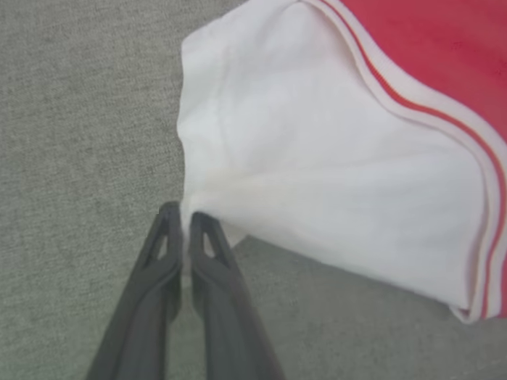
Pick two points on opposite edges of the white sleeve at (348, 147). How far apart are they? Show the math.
Physical size ≈ 11.6 cm
Opposite edges: (180, 98), (485, 188)
Size in pixels = √((485 − 180)² + (188 − 98)²) = 318 px
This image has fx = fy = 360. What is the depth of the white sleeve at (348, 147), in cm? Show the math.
Distance = focal length × physical size ÷ size in pixels = 360 × 11.6 ÷ 318 = 13.1 cm
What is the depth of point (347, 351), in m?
0.124
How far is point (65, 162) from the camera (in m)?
0.143
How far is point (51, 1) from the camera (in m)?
0.168
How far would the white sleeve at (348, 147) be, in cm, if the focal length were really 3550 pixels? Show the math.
Distance = focal length × physical size ÷ size in pixels = 3550 × 11.6 ÷ 318 = 129.5 cm
